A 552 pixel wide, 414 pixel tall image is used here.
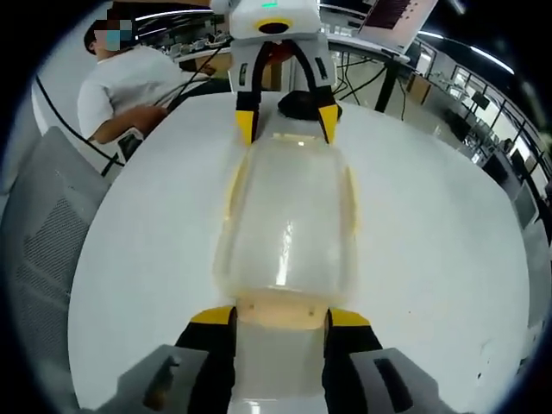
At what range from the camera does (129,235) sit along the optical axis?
0.488 ft

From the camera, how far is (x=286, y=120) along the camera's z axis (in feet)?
0.808

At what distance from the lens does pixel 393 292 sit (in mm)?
129

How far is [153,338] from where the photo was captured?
103 mm

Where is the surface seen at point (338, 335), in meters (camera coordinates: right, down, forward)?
(0.030, 0.057, 0.074)

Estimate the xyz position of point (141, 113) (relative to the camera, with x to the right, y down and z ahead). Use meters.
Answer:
(-0.455, -0.362, 0.400)

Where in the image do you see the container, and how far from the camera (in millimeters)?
[289,224], 155 millimeters

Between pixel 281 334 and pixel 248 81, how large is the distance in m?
0.243

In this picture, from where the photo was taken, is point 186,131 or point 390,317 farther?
point 186,131

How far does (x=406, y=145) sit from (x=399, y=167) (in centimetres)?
8.8

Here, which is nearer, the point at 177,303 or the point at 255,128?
the point at 177,303

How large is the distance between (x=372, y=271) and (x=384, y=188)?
0.104m

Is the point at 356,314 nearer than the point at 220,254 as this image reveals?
Yes

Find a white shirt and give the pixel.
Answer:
[128,86]

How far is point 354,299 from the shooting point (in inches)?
5.01

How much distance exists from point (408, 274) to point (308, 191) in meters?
0.130

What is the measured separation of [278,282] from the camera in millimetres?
132

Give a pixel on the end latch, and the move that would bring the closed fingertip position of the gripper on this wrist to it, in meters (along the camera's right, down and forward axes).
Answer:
(281, 310), offset (-0.009, 0.005, -0.015)

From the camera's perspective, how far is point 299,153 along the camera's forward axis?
0.199 metres

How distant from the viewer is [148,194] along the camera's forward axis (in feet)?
0.573
